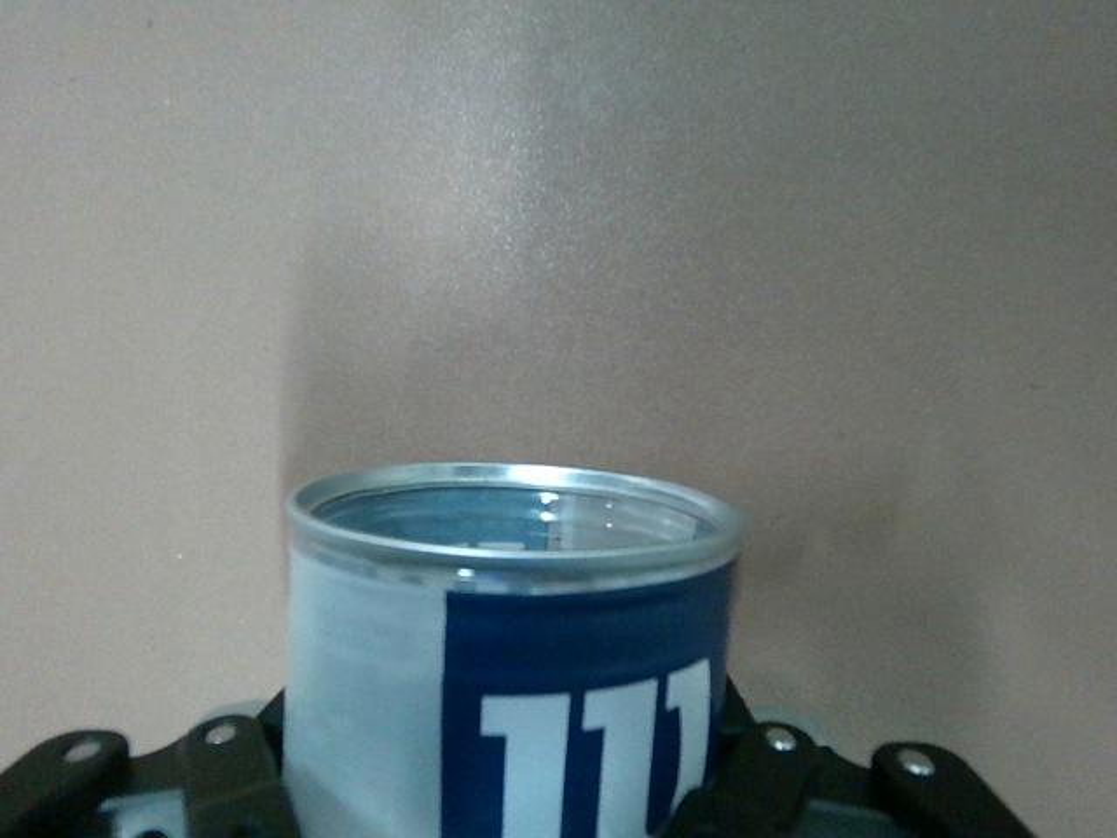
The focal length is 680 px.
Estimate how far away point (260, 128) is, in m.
0.153
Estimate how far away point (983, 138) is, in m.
0.141
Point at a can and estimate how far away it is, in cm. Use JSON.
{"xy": [510, 629], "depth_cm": 9.2}
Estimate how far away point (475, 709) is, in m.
0.093
